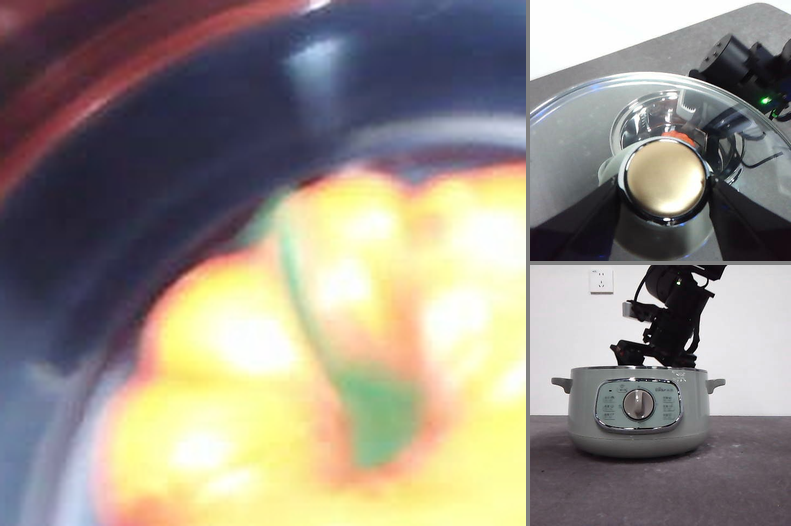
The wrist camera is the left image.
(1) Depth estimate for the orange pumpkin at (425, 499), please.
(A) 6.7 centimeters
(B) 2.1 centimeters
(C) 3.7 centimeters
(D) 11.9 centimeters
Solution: D
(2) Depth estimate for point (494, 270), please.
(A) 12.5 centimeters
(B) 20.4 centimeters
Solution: A
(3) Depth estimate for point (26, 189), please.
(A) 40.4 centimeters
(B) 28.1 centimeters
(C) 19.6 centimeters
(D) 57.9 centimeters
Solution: C
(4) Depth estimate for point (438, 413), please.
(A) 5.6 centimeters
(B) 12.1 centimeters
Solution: B
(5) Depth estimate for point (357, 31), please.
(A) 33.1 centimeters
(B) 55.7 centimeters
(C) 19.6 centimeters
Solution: C
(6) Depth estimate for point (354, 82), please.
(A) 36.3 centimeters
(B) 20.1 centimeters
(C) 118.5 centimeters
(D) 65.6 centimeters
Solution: B
